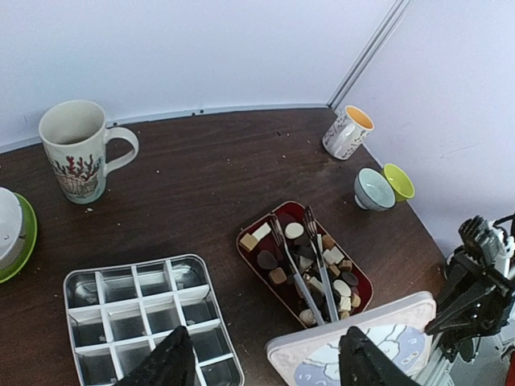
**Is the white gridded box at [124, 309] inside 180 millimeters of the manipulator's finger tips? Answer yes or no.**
No

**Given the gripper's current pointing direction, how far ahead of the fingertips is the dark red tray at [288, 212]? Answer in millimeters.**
About 389 millimeters

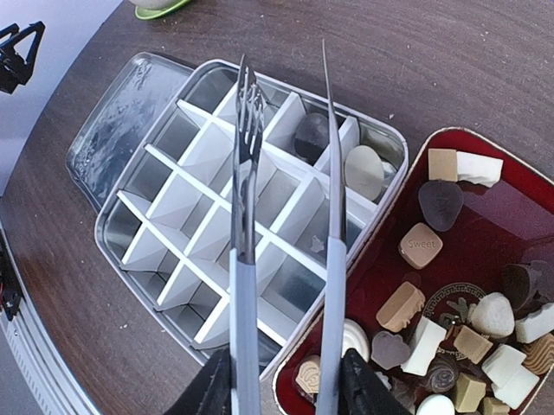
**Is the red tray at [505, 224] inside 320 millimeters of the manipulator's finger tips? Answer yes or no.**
Yes

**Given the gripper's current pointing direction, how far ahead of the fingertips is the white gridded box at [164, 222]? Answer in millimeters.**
About 129 millimeters

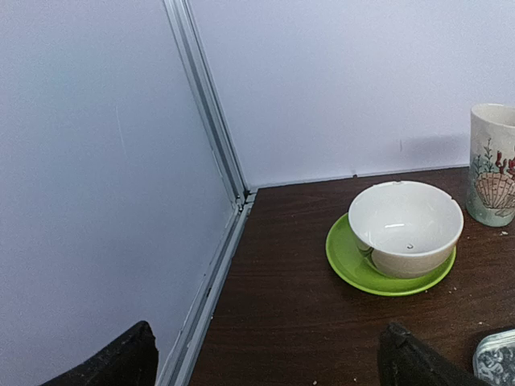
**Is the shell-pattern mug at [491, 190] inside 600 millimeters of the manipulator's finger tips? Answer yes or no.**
Yes

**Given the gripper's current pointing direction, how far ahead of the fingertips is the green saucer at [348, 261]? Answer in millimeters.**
About 165 millimeters

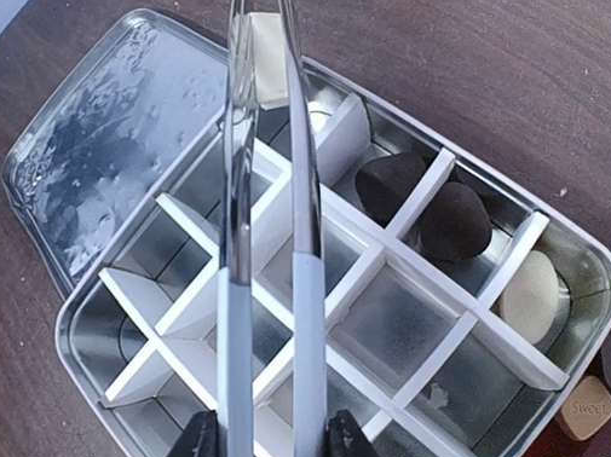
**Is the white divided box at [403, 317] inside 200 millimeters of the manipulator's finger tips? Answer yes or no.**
Yes

